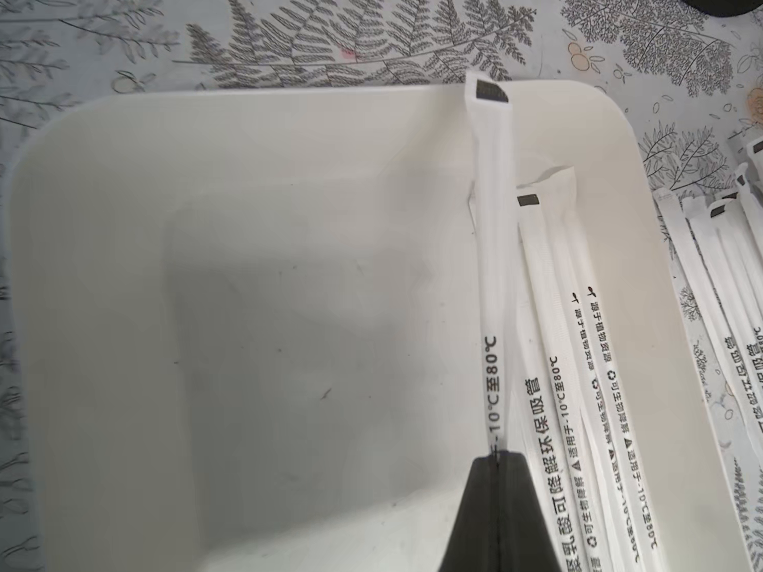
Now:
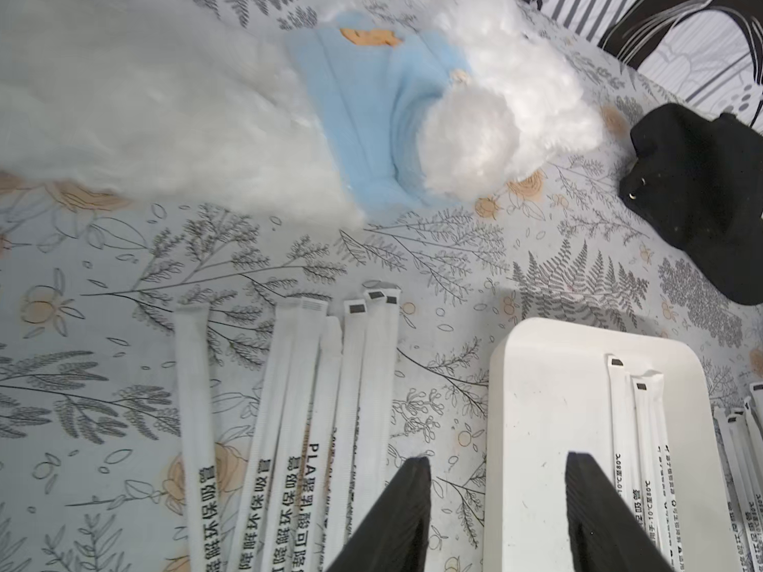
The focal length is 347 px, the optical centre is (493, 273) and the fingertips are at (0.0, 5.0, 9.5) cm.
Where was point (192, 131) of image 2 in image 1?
out of view
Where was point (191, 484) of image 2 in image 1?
out of view
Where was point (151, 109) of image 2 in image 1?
out of view
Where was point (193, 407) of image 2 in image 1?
out of view
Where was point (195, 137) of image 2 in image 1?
out of view
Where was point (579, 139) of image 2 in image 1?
out of view
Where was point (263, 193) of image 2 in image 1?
out of view
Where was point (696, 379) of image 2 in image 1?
[623, 146]
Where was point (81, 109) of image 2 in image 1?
out of view
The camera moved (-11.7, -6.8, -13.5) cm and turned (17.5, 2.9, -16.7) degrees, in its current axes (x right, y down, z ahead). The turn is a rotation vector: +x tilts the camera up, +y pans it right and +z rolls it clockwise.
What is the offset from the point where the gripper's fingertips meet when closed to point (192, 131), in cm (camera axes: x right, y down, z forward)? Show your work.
Same point in image 1: out of view, so can't triangulate
Depth by eye ≈ 12.1 cm
Right of the camera ≈ -10.5 cm
Down from the camera ≈ -4.7 cm
Offset = (right, down, depth) - fingertips = (-10.5, -4.7, 12.1) - (0.0, 5.0, 9.5) = (-10.5, -9.7, 2.6) cm
Is that point where the fingertips would close? no
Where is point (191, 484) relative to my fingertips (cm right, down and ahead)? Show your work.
Same point in image 1: out of view, so can't triangulate
Depth by eye ≈ 16.2 cm
Right of the camera ≈ -14.2 cm
Down from the camera ≈ 9.2 cm
Offset = (right, down, depth) - fingertips = (-14.2, 9.2, 16.2) - (0.0, 5.0, 9.5) = (-14.2, 4.2, 6.7) cm
Is that point where the fingertips would close? no
